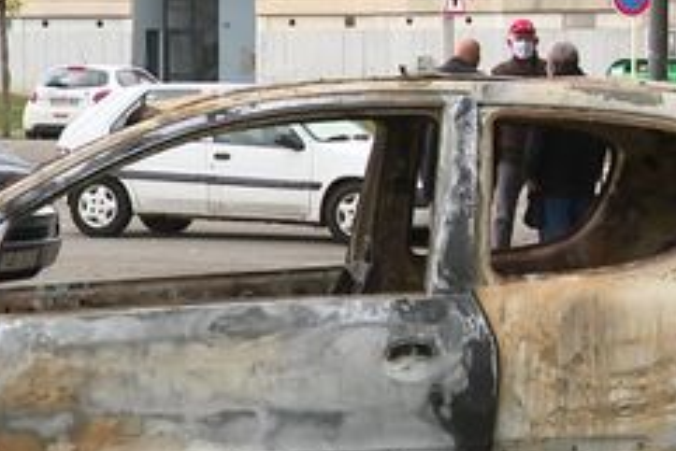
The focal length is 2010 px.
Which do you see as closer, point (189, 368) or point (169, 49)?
point (189, 368)

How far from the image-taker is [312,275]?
7.14m

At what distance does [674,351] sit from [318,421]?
3.45ft

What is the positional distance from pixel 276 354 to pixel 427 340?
0.43 m

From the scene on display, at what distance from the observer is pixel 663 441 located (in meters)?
5.85

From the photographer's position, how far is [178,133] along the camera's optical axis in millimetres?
6045

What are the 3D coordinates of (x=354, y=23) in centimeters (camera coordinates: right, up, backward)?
(46, 576, -5790)

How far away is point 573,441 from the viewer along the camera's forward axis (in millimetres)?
5807

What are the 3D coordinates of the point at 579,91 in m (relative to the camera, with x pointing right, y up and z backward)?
(0.74, 0.41, -6.26)

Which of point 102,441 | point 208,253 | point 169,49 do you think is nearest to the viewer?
point 102,441

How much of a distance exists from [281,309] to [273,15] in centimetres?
5371

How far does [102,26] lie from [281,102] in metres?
55.7

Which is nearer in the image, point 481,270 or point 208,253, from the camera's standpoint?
point 481,270

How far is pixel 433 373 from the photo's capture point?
18.8 ft

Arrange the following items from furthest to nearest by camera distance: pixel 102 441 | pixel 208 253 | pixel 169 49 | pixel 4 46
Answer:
1. pixel 169 49
2. pixel 4 46
3. pixel 208 253
4. pixel 102 441

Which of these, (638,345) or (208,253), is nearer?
(638,345)

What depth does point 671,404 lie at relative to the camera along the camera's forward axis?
19.2 ft

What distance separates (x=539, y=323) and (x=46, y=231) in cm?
555

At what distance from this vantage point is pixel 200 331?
573 cm

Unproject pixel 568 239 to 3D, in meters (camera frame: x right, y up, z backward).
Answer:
(0.78, -0.05, -6.95)

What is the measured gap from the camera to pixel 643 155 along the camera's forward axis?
667cm

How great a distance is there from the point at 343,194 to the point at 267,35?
131 ft

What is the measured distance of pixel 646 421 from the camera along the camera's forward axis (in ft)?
19.2
